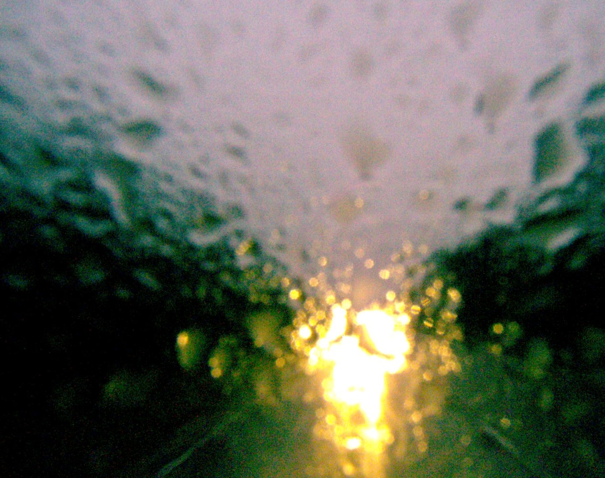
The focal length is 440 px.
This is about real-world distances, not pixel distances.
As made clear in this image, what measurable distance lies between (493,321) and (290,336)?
60.0 feet

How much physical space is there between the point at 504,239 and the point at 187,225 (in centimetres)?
3075

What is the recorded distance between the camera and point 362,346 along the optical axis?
2280 centimetres

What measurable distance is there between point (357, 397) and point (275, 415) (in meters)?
2.01

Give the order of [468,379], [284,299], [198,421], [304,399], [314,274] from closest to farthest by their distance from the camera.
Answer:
[314,274] < [198,421] < [304,399] < [468,379] < [284,299]

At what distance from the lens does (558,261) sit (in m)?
23.8

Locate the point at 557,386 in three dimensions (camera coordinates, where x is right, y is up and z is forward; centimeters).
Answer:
(581, -330, 899)

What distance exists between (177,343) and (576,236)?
64.9ft

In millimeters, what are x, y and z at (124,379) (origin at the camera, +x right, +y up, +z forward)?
(-6122, -4853, 15335)

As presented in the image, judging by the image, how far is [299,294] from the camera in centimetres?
6103

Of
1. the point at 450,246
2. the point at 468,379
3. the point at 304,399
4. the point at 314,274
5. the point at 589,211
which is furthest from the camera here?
the point at 450,246

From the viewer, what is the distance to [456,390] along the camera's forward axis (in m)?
9.23

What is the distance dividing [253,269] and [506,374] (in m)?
37.3

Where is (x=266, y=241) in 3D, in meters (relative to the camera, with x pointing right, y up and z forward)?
(-5.21, -0.53, 66.69)

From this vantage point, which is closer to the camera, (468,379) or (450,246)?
(468,379)

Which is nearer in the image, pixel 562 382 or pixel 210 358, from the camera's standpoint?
pixel 562 382

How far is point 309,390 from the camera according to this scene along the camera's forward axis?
10.3 metres

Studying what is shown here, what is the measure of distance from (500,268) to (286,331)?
2006 cm

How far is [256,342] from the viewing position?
94.5ft

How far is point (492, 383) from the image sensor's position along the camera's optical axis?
32.9 feet

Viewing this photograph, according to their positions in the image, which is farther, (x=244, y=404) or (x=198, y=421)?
(x=244, y=404)

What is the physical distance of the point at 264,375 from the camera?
1340 cm

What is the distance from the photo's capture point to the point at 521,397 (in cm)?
793
